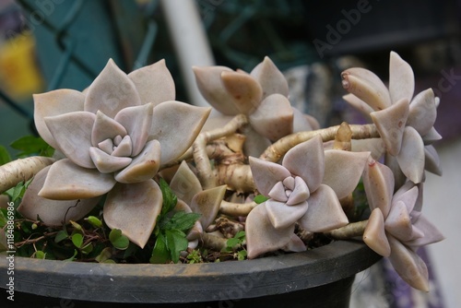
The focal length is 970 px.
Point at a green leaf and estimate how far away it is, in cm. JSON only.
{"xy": [31, 147], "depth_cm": 53.2}
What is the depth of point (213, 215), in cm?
48.3
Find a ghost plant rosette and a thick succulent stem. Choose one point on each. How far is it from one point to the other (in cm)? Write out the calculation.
Ghost plant rosette: pixel (111, 148), depth ≈ 45.9 cm
Thick succulent stem: pixel (309, 135), depth ≈ 50.3 cm
Gap in the image plane ≈ 9.8 cm
Depth gap = 50.3 - 45.9 = 4.4 cm
Distance = √(gap in the image plane² + depth gap²) = √(9.8² + 4.4²) = 10.7 cm
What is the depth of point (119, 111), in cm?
46.8
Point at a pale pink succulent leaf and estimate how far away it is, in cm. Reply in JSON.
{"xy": [52, 207], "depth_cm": 46.7}
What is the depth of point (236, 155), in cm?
52.9
